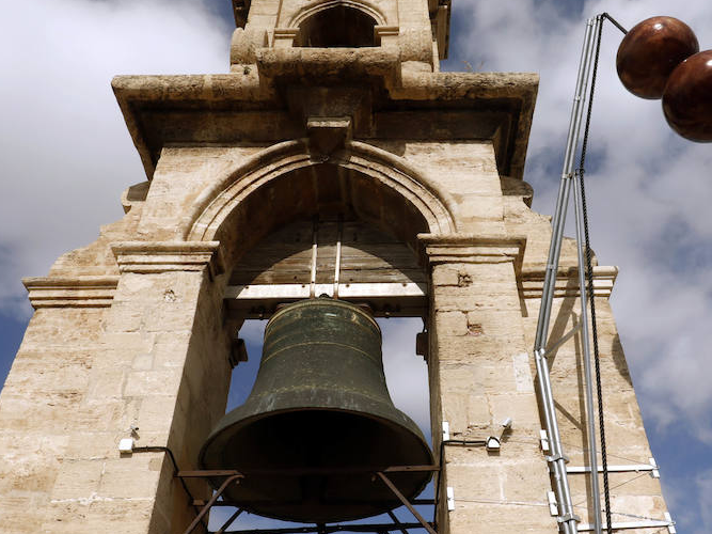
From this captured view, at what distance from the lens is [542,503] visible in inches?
206

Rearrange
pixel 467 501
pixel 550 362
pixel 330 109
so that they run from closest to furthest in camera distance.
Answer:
pixel 467 501 < pixel 550 362 < pixel 330 109

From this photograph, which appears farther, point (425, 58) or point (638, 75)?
point (425, 58)

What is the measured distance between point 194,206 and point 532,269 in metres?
3.23

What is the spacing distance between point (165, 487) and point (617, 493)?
334 cm

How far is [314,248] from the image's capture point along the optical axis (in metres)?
8.11

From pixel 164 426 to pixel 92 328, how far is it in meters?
1.99

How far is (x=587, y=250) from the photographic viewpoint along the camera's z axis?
6.39 m

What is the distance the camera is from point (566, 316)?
22.6 ft

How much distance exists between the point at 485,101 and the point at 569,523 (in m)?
4.52

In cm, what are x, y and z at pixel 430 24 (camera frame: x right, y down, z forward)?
(98, -312, 1032)

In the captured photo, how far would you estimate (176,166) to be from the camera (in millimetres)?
7969

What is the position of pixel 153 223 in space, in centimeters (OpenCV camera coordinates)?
(-185, -39, 741)

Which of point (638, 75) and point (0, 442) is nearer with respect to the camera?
point (638, 75)

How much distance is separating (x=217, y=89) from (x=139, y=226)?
1.71 m

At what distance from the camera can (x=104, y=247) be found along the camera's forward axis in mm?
8151

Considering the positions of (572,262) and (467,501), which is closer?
(467,501)

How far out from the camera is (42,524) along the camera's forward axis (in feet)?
19.1

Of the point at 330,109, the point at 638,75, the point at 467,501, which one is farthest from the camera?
the point at 330,109

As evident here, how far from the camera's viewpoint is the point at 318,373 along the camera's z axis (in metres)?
5.95

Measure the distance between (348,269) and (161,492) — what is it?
10.1 ft

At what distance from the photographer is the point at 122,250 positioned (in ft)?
23.5

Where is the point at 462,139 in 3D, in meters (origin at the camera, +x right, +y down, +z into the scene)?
(1.09, -1.29, 8.02)
